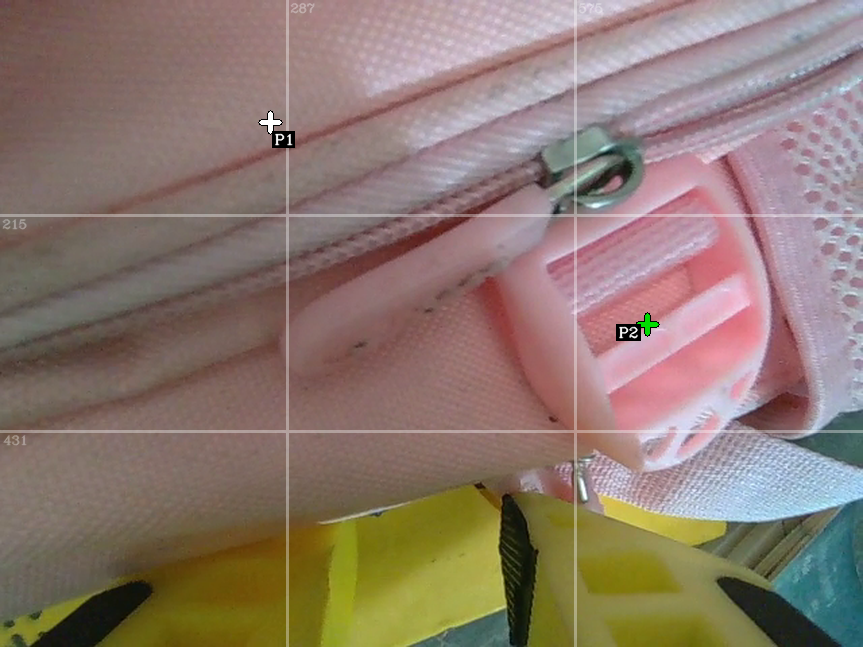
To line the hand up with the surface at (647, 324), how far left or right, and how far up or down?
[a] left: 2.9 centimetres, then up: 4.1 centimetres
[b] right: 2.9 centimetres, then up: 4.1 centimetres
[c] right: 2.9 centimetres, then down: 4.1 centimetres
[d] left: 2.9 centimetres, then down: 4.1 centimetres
b
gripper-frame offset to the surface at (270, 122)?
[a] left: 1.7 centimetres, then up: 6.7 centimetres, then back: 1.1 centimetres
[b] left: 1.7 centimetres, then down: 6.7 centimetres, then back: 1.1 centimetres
a
